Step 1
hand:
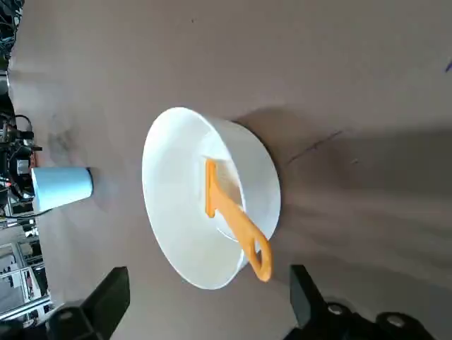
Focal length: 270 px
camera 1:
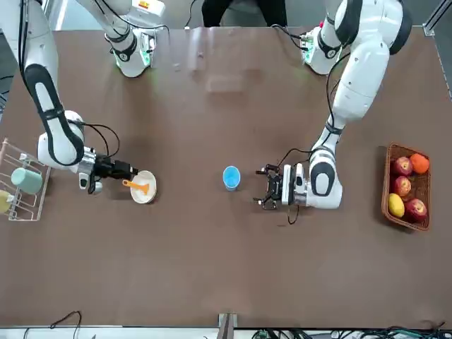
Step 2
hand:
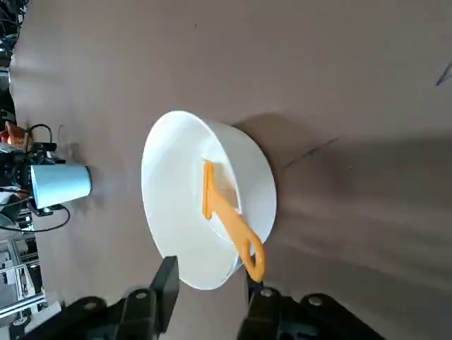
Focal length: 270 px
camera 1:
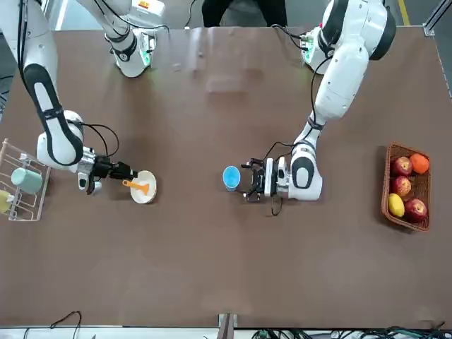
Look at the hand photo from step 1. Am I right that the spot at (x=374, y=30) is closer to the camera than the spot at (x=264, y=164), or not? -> yes
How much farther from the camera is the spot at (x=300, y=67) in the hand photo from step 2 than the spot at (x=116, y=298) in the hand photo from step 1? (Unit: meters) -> 0.031 meters
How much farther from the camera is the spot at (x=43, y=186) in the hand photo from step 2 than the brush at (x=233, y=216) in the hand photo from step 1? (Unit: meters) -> 0.295 meters
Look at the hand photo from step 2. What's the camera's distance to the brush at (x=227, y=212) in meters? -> 0.153 meters
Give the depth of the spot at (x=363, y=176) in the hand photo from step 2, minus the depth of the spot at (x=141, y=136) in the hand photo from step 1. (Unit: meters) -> -0.179 meters
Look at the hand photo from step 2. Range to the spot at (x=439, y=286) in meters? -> 0.118 meters
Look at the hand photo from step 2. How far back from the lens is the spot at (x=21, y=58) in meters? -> 0.970 meters
